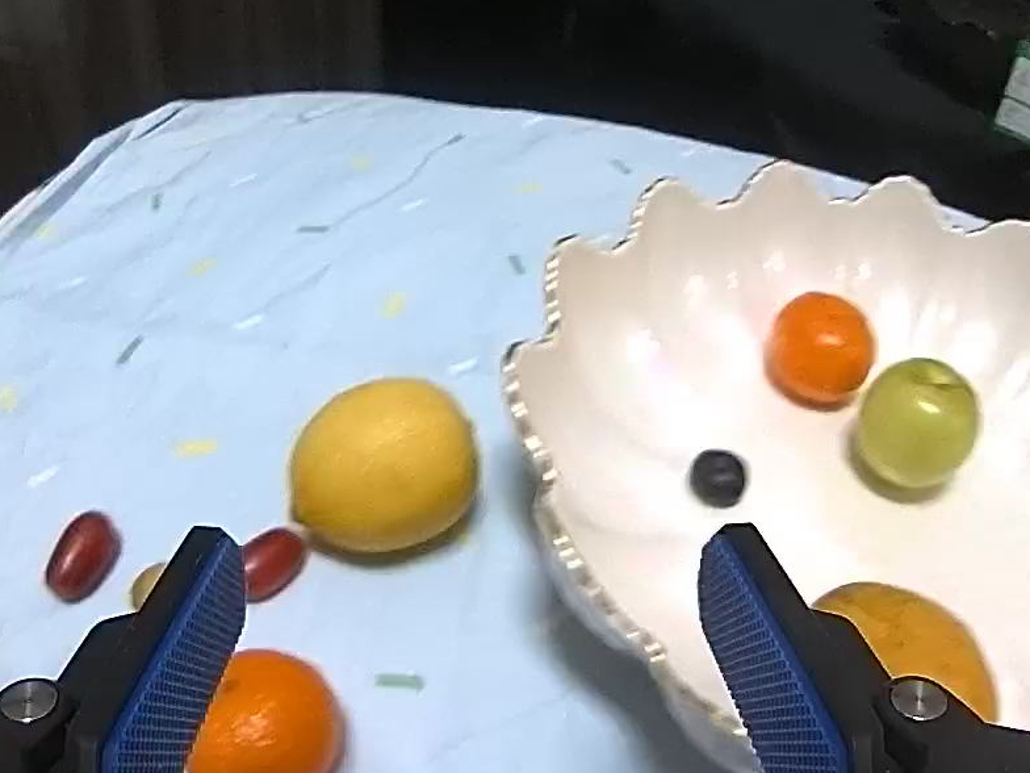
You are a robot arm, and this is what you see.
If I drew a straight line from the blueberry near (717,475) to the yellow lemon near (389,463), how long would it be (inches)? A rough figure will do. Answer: Estimated: 4 inches.
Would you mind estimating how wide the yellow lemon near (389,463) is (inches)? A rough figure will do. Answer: 2 inches wide.
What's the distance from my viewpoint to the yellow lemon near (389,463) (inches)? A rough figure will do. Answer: I'd say 9 inches.
